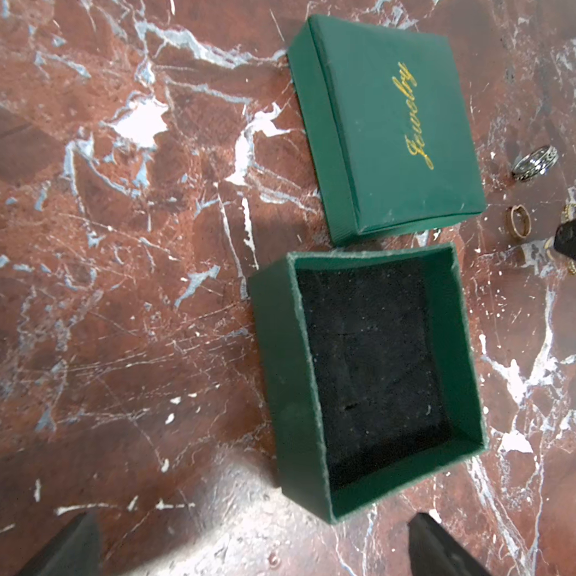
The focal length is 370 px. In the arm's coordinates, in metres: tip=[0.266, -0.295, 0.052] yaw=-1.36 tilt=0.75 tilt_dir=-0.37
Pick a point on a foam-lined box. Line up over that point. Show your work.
Foam-lined box: at (273, 368)
Spot straight below the gripper: (206, 491)
Error right in the picture ≈ 0.022 m
Error up in the picture ≈ 0.040 m
Picture right, in the arm's axes = (cos(yaw), sin(yaw)) = (cos(-1.36), sin(-1.36)) = (0.209, -0.978)
Picture up, in the arm's axes = (-sin(yaw), cos(yaw)) = (0.978, 0.209)
Move = error right × picture right + error up × picture up = 0.022 × (0.209, -0.978) + 0.040 × (0.978, 0.209) = (0.044, -0.013) m
New position = tip + move = (0.266, -0.295) + (0.044, -0.013) = (0.310, -0.308) m
Length of the move = √(0.044² + (-0.013)²) = 0.046 m
Lined up before moving (within 0.02 m)? 0.046 ≥ 0.02, so no
